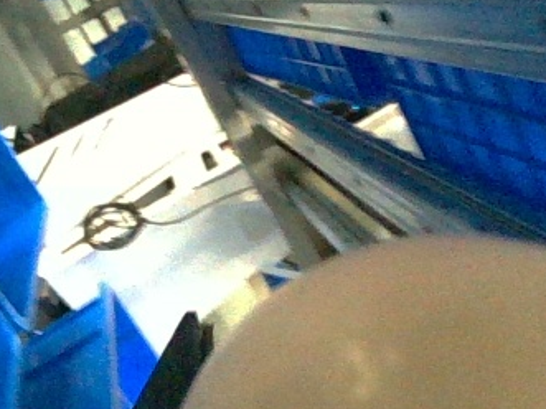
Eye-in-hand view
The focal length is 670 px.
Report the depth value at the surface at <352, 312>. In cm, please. The surface at <352, 312> sits about 7.7 cm away.
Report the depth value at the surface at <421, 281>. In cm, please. The surface at <421, 281> sits about 7.8 cm away.
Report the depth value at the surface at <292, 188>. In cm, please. The surface at <292, 188> sits about 101.9 cm away.
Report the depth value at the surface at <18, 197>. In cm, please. The surface at <18, 197> sits about 100.8 cm away.
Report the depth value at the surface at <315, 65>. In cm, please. The surface at <315, 65> sits about 63.1 cm away.
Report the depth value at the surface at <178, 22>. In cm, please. The surface at <178, 22> sits about 93.3 cm away.
